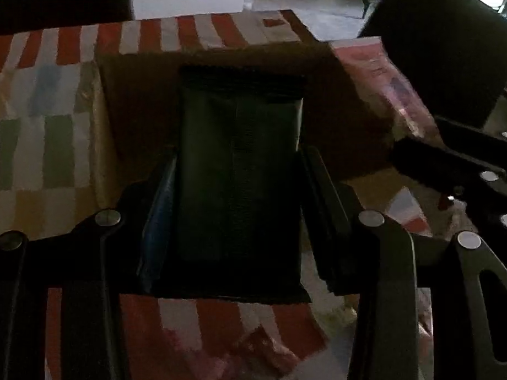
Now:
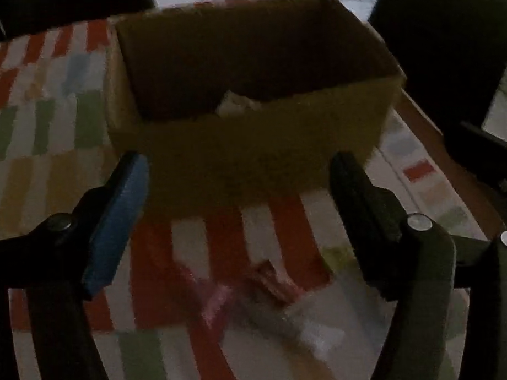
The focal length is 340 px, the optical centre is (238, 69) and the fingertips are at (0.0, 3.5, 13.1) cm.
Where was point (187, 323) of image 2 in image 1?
out of view
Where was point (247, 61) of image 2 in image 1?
[237, 111]
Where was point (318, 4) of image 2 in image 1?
[318, 54]
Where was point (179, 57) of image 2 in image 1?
[168, 103]
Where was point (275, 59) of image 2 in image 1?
[273, 110]
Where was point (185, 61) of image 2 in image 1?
[175, 107]
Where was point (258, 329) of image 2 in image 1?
out of view
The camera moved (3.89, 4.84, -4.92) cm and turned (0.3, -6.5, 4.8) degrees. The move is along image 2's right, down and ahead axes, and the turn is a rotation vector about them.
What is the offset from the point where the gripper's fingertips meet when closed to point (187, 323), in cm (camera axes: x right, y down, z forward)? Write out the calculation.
Match in image 1: out of view, so can't triangulate
Depth ≈ 22.9 cm
Right of the camera ≈ -4.4 cm
Down from the camera ≈ 21.7 cm
Offset = (right, down, depth) − fingertips = (-4.4, 21.7, 22.9) − (0.0, 3.5, 13.1) = (-4.4, 18.2, 9.8) cm
Would closing now pinch that exact spot? no
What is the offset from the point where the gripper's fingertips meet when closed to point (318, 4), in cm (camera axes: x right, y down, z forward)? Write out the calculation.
Match in image 1: (318, 54)
Lens distortion: small
With the camera's turn undone = (318, 54) rotated by (-0.3, 6.5, -4.8) degrees = (358, 47)
Shift in y = 47 − 4 = 43 px
Pixels from centre = 47 − 69 = -22 px
Depth = (focal length × move down − pixels from centre × move ahead) / shift = (340 × 4.84 − (-22) × (-4.92)) / 43 = (1645.6 − 108.24) / 43 = 1537.36 / 43 = 35.8 cm
Right of the camera ≈ 8.7 cm
Down from the camera ≈ -7.1 cm
Offset = (right, down, depth) − fingertips = (8.7, -7.1, 35.8) − (0.0, 3.5, 13.1) = (8.7, -10.6, 22.7) cm
Would closing now pinch that exact spot? no
